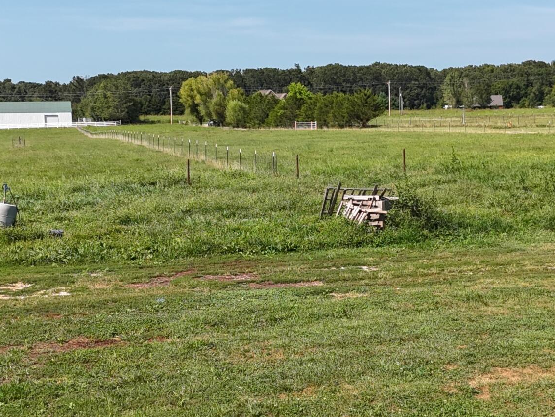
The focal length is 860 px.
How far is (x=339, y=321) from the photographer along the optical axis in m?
11.5

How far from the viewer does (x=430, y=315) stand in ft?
38.1

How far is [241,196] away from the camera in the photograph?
26.2m

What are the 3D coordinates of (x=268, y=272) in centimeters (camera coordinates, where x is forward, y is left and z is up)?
(1587, 14, -117)

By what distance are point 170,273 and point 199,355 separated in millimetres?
6194

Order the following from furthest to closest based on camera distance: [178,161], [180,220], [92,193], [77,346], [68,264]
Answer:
1. [178,161]
2. [92,193]
3. [180,220]
4. [68,264]
5. [77,346]

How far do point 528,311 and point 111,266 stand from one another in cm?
873

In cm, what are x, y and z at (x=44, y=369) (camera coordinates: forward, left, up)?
(966, 253, -175)

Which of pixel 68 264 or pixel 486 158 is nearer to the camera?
pixel 68 264

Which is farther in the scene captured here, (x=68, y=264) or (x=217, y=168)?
(x=217, y=168)

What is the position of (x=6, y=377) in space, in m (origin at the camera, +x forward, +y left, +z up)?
(9.40, 2.86, -1.78)

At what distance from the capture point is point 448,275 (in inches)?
589

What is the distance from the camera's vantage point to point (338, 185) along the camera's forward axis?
89.8 ft

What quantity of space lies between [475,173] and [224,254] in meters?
18.1

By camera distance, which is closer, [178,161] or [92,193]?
[92,193]

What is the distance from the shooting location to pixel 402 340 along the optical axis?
1031cm

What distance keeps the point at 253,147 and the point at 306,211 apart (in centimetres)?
4464

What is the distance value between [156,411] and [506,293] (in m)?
6.81

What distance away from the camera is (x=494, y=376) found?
878cm

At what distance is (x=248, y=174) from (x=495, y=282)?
823 inches

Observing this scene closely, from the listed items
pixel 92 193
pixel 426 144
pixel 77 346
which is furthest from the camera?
pixel 426 144

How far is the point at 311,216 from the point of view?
2222 cm

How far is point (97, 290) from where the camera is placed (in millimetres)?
14512
